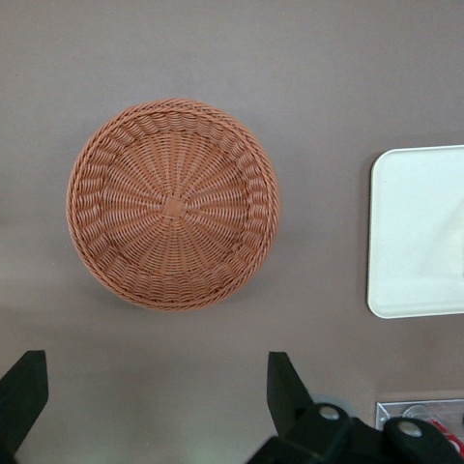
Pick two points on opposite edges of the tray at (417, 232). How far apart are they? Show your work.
Actual size ≈ 26.6 cm
Opposite edges: (430, 147), (430, 315)
Apparent size = 315 - 147 = 168 px
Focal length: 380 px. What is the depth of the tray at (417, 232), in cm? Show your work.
Depth = focal length · actual size / apparent size = 380 · 26.6 / 168 = 60.2 cm
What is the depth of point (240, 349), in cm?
61.7
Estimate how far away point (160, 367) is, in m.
0.624
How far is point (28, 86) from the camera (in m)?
0.535
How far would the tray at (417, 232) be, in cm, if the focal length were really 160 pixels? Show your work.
Depth = focal length · actual size / apparent size = 160 · 26.6 / 168 = 25.3 cm
